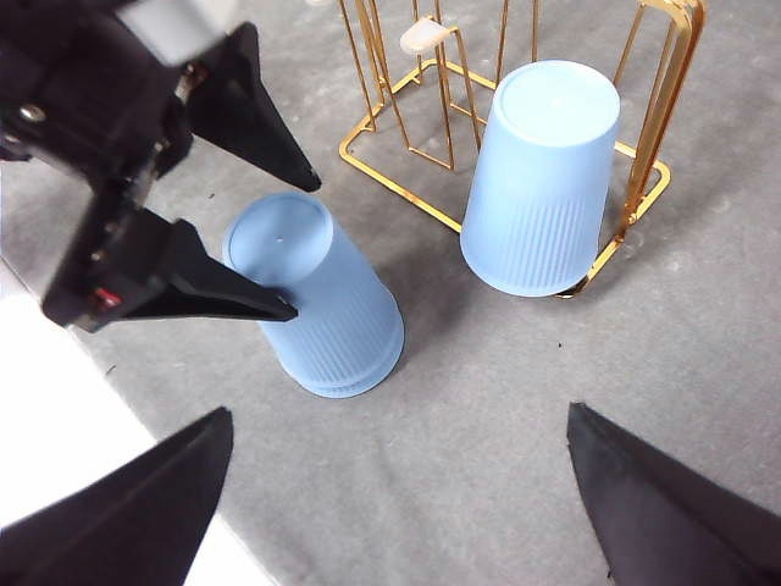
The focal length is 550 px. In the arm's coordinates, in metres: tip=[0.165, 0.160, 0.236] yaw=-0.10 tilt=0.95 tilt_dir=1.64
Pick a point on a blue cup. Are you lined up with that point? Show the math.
Blue cup: pixel (286, 243)
Spot straight below the gripper: (485, 549)
Gap right in the image ≈ -0.074 m
Gap up in the image ≈ 0.118 m
Image right, in the arm's axes = (cos(yaw), sin(yaw)) = (cos(-0.10), sin(-0.10)) = (0.995, -0.100)
Image up, in the arm's axes = (-sin(yaw), cos(yaw)) = (0.100, 0.995)
Move = gap right × image right + gap up × image up = -0.074 × (0.995, -0.100) + 0.118 × (0.100, 0.995) = (-0.062, 0.125) m
Target = tip + move = (0.165, 0.160) + (-0.062, 0.125) = (0.103, 0.285) m
Length of the move = √((-0.062)² + 0.125²) = 0.140 m
Lined up (within 0.02 m)? 0.140 ≥ 0.02, so no
